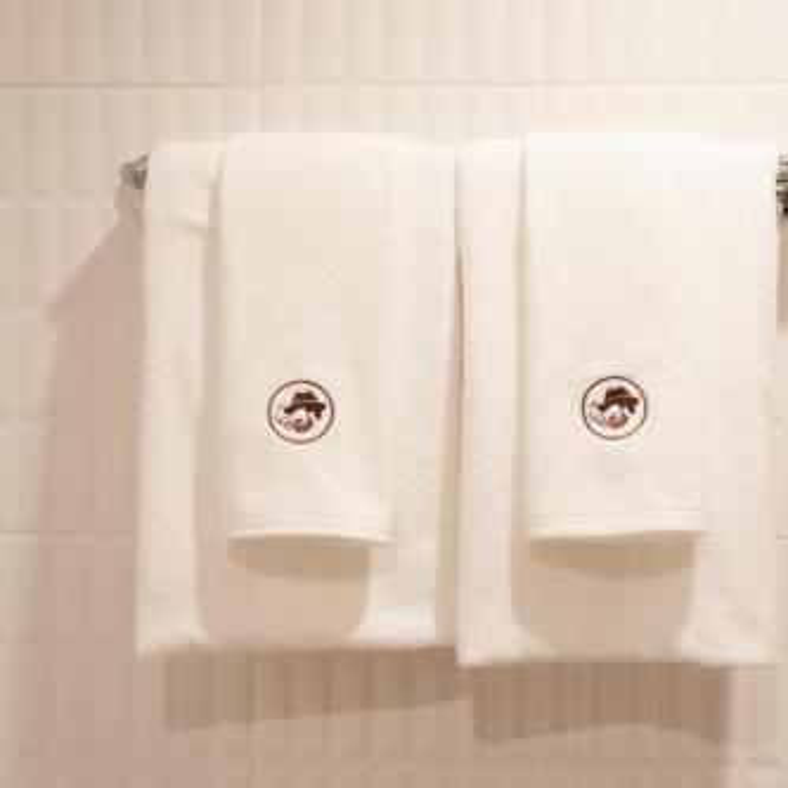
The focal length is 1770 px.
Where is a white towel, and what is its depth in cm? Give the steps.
Location: (623, 573)
Edges: (514, 143), (623, 659)
Apparent size = sqrt((623 - 514)^2 + (659 - 143)^2) = 527 px
Real size: about 57.0 cm
Distance = focal length * real size / apparent size = 1770 * 57.0 / 527 = 191.4 cm
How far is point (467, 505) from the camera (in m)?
1.910
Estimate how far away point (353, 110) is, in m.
2.093
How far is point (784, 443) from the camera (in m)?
2.083
